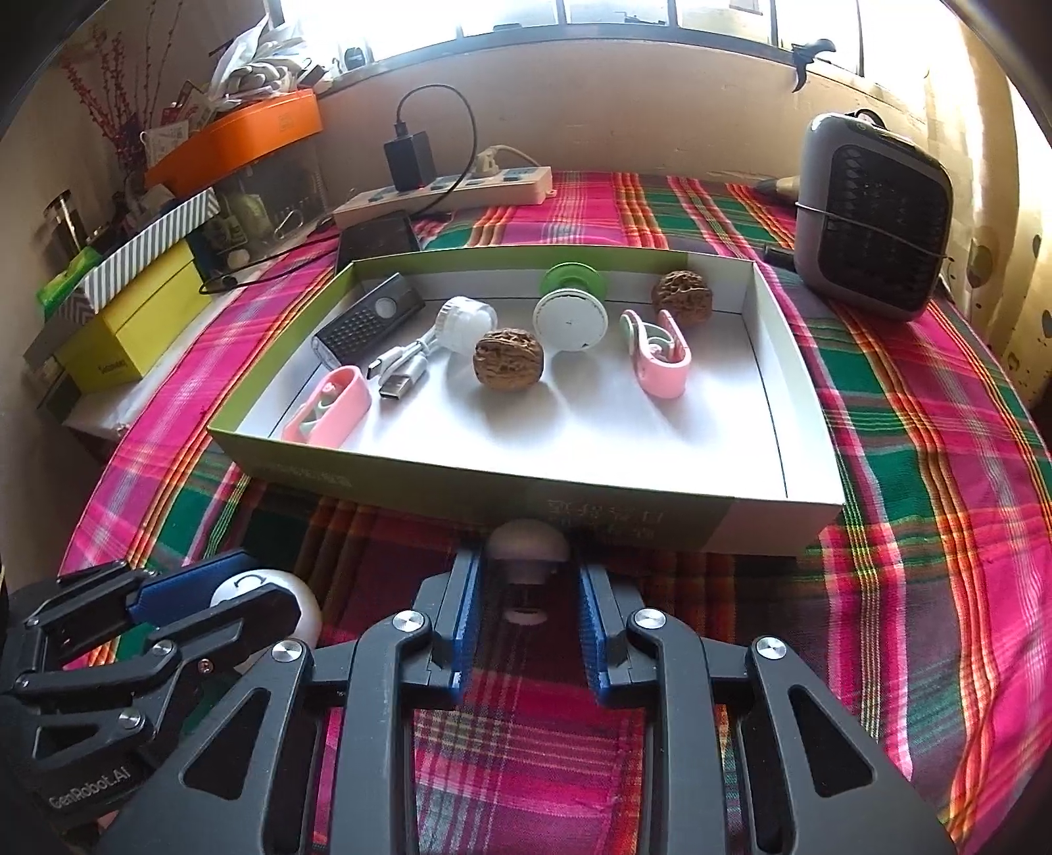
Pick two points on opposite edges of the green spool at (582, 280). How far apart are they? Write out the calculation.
Physical span ~ 3.1 cm
Edge pixels: (542, 277), (605, 283)
Span in the image = sqrt((605 - 542)**2 + (283 - 277)**2) = 63 px
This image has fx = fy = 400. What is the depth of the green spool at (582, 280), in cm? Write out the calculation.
Distance from the camera = focal length * physical span / span in the image = 400 * 3.1 / 63 = 19.7 cm
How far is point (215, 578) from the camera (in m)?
0.093
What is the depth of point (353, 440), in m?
0.171
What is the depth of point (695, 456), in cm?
14.5
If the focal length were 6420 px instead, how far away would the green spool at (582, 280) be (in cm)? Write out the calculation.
Distance from the camera = focal length * physical span / span in the image = 6420 * 3.1 / 63 = 315.9 cm
